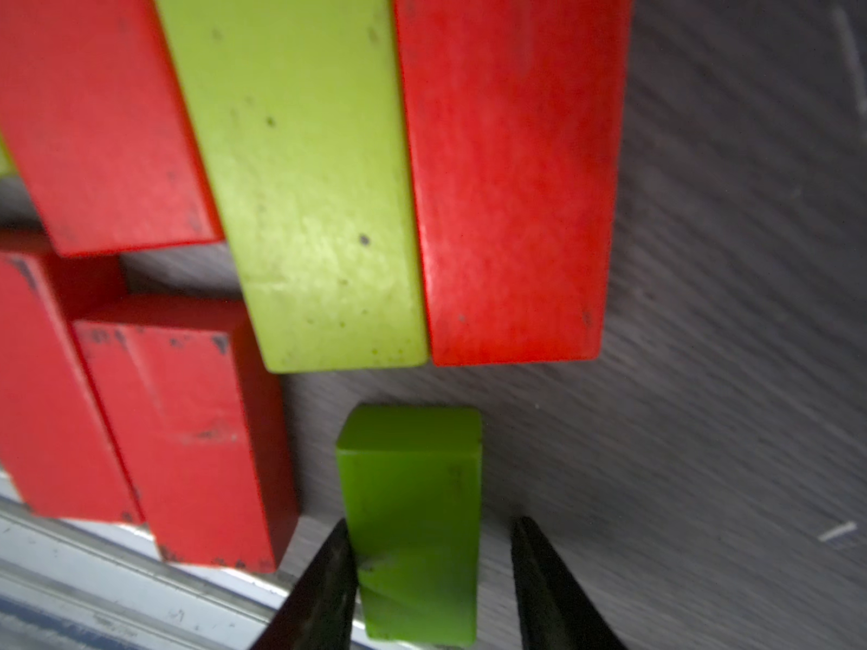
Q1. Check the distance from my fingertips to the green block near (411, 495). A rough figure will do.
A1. 3 centimeters

